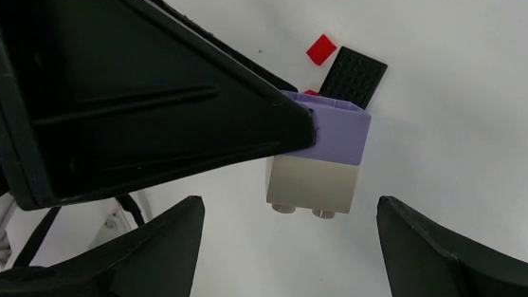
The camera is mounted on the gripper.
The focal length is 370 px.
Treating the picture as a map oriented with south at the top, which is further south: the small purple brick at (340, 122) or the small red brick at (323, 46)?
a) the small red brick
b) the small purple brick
a
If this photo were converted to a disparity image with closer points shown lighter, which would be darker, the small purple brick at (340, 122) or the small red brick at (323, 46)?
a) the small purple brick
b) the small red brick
b
